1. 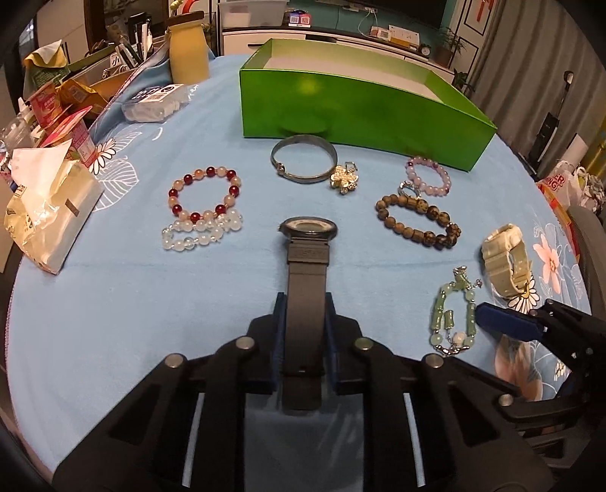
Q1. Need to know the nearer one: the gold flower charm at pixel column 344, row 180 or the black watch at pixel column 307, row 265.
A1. the black watch

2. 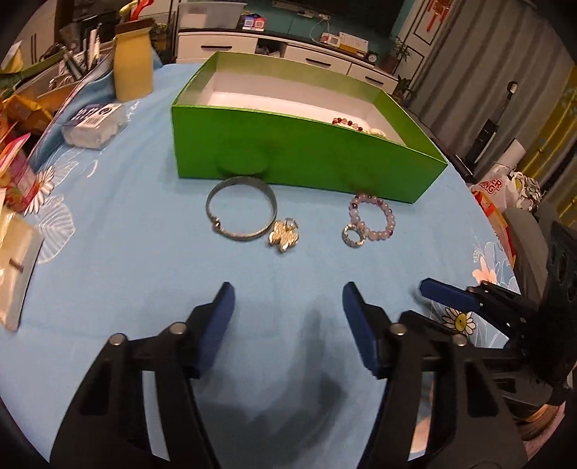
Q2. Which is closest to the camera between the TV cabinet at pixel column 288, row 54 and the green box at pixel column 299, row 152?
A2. the green box

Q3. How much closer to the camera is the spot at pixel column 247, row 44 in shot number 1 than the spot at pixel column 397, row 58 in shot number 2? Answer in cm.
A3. 41.4 centimeters

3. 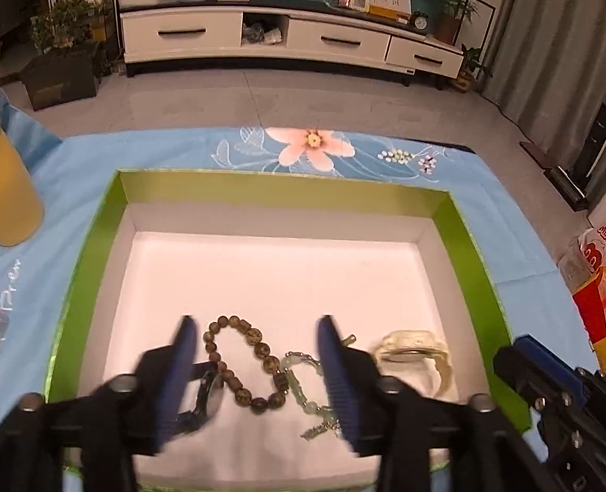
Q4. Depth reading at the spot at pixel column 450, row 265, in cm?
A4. roughly 25.6 centimeters

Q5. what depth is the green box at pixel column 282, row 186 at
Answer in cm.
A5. roughly 23.9 centimeters

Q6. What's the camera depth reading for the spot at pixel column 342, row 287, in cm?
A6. roughly 26.8 centimeters

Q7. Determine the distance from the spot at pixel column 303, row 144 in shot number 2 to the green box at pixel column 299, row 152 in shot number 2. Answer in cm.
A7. roughly 0.9 centimeters

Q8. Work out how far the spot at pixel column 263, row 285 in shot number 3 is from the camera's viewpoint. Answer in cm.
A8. roughly 25.4 centimeters

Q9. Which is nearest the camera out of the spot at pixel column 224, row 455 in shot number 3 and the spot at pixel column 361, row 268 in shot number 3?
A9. the spot at pixel column 224, row 455 in shot number 3

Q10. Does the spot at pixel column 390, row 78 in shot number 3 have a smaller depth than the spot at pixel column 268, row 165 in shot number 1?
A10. no

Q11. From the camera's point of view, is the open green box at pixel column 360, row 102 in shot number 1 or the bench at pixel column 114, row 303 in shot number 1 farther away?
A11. the open green box

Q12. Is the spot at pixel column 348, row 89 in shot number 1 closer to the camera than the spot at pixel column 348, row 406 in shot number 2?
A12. no

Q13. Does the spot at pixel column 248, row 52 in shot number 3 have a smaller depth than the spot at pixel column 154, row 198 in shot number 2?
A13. no

